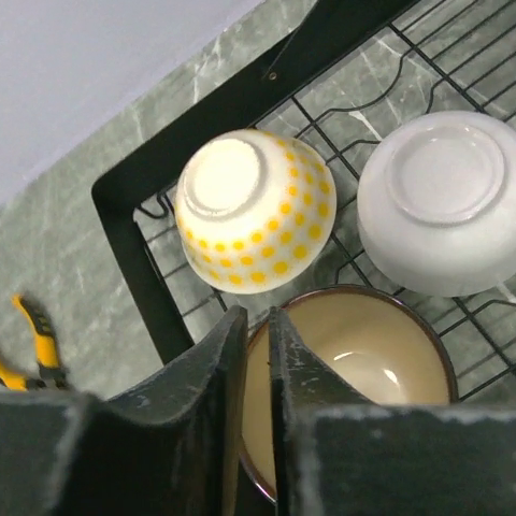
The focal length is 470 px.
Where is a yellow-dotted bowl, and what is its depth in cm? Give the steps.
Location: (256, 209)
Opposite edges: (254, 129), (254, 294)
Size in pixels = 294 - 129 = 165 px
True size ≈ 10.7 cm
Distance = focal length * true size / size in pixels = 470 * 10.7 / 165 = 30.5 cm
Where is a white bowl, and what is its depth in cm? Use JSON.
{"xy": [453, 199], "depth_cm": 23.7}
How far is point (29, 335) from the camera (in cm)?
41.2
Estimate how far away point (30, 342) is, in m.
0.409
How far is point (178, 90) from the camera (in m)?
0.437
